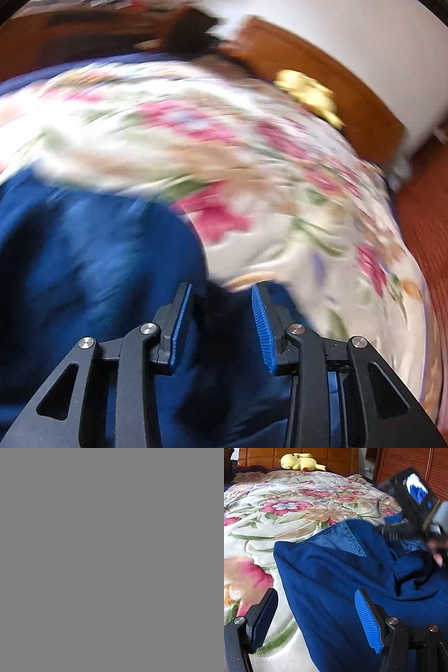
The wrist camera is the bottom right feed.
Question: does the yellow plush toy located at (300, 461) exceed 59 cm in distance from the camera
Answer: Yes.

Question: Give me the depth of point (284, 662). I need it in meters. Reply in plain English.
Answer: The range from the camera to point (284, 662) is 0.136 m.

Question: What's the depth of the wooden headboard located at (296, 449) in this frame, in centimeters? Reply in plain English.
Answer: Along the camera's viewing axis, the wooden headboard located at (296, 449) is 123.5 cm out.

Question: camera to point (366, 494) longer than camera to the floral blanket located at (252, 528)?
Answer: Yes.

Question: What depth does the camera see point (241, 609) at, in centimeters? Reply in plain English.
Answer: Relative to the camera, point (241, 609) sits at a depth of 17.3 cm.

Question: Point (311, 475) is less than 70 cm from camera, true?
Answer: No.

